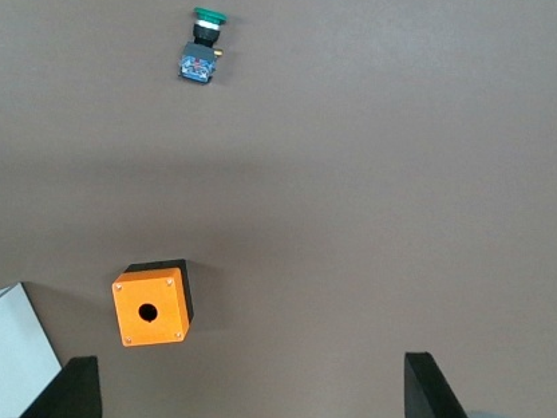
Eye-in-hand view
| the button at (204, 47) vs the spot at pixel (264, 362) farther | The spot at pixel (264, 362) |
| the spot at pixel (185, 62) depth (from camera) | 56.5 cm |
| est. distance the spot at pixel (4, 110) to the button at (204, 47) | 25.5 cm |
| the spot at pixel (86, 243) depth estimate | 64.7 cm |
